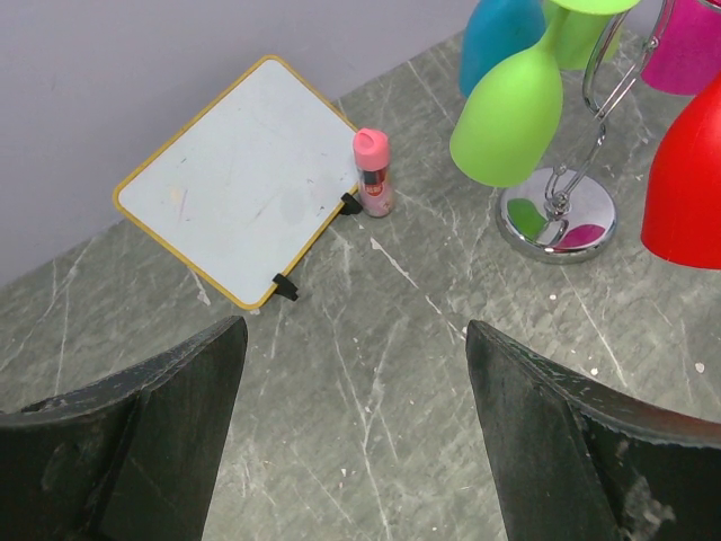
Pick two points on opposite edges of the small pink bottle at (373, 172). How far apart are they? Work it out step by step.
Real size ~ 3.4 cm
Opposite edges: (359, 174), (387, 171)
Size in the image = sqrt((387 - 359)**2 + (174 - 171)**2) = 28 px
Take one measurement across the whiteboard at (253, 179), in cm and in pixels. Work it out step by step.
Real size ~ 20.9 cm
Opposite edges: (188, 125), (319, 234)
Size in the image = sqrt((319 - 188)**2 + (234 - 125)**2) = 170 px
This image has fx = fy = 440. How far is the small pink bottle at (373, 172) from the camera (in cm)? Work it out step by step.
Distance from the camera = focal length * real size / size in the image = 440 * 3.4 / 28 = 53.4 cm
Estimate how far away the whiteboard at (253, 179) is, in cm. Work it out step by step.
Distance from the camera = focal length * real size / size in the image = 440 * 20.9 / 170 = 54.1 cm
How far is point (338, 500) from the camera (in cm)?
43.7
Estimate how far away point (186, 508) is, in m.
0.100
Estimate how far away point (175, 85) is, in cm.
58.0
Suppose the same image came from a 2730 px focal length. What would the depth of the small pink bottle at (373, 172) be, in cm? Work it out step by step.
Distance from the camera = focal length * real size / size in the image = 2730 * 3.4 / 28 = 331.5 cm
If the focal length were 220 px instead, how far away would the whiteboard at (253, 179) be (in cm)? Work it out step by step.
Distance from the camera = focal length * real size / size in the image = 220 * 20.9 / 170 = 27.0 cm
